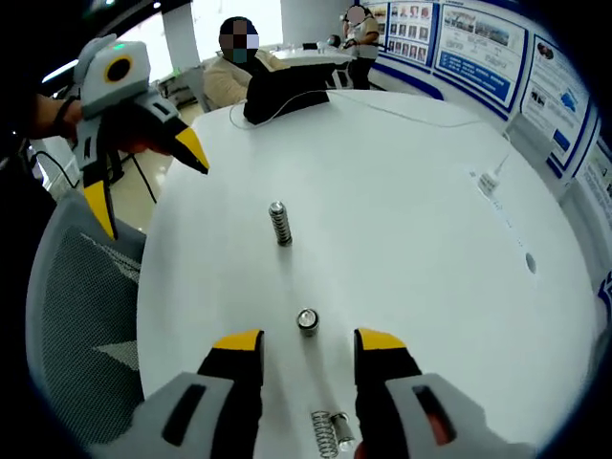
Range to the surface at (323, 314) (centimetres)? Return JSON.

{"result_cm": 18}

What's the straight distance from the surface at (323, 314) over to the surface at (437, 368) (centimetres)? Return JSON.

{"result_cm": 13}

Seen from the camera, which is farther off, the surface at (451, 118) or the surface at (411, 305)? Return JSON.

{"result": "surface at (451, 118)"}

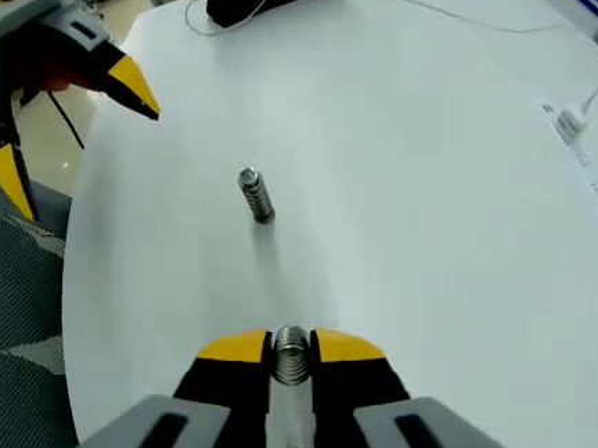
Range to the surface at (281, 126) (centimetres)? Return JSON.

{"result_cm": 26}

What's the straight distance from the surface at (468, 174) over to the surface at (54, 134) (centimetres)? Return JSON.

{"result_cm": 227}

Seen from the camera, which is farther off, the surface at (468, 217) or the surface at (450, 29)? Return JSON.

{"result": "surface at (450, 29)"}

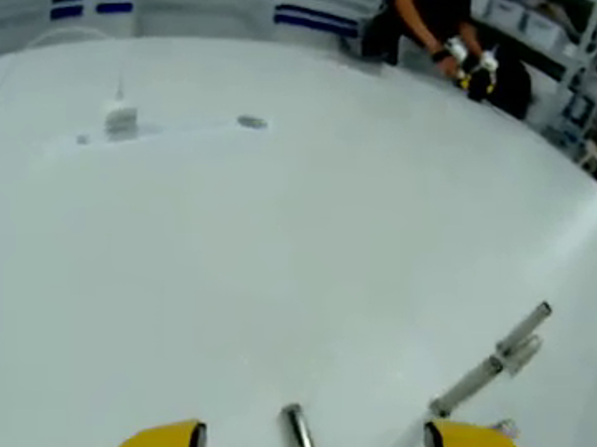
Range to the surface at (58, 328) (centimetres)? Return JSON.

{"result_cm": 17}

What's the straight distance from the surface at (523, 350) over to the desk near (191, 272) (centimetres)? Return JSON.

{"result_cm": 28}

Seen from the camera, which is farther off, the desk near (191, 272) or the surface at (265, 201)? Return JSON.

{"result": "surface at (265, 201)"}

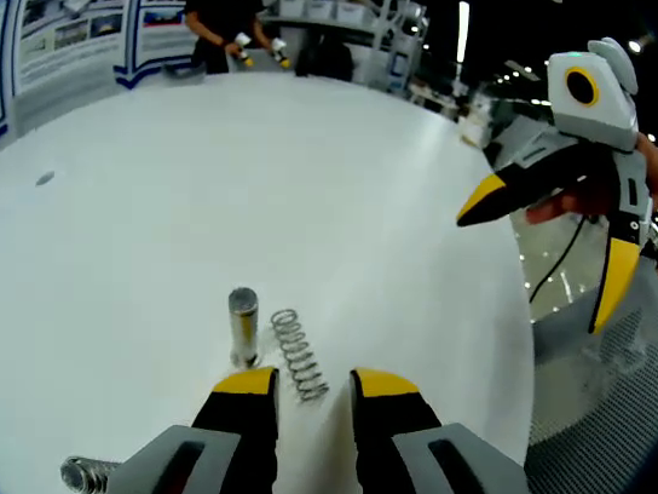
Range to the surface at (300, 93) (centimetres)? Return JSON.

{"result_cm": 72}

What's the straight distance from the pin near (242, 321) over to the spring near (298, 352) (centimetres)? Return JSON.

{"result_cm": 6}

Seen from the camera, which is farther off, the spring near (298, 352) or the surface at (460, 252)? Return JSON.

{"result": "surface at (460, 252)"}

